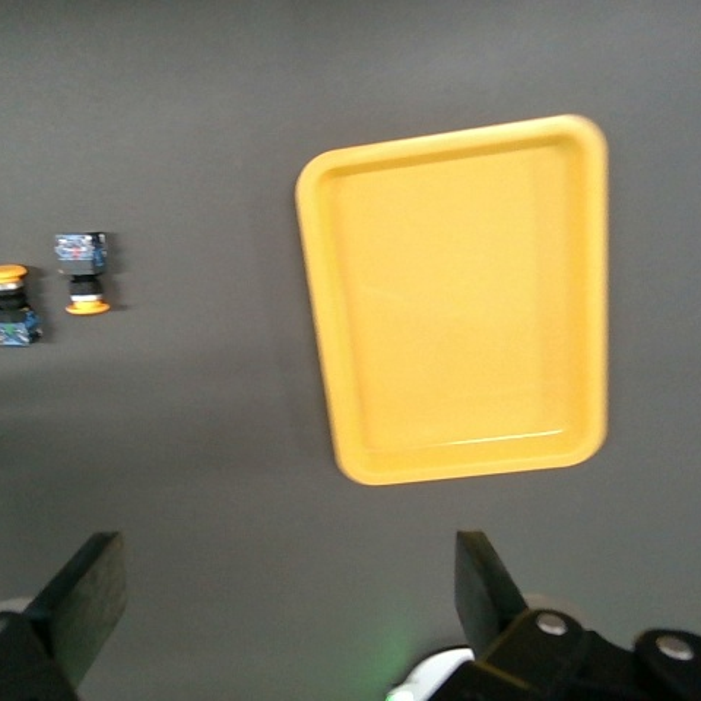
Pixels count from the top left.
Q1. Am I right that the yellow tray is wider than 110 millimeters? Return a boolean.
A1. true

Q2. I want to know how far the yellow tray is from the camera. I need it in mm. Just the number.
A2. 535

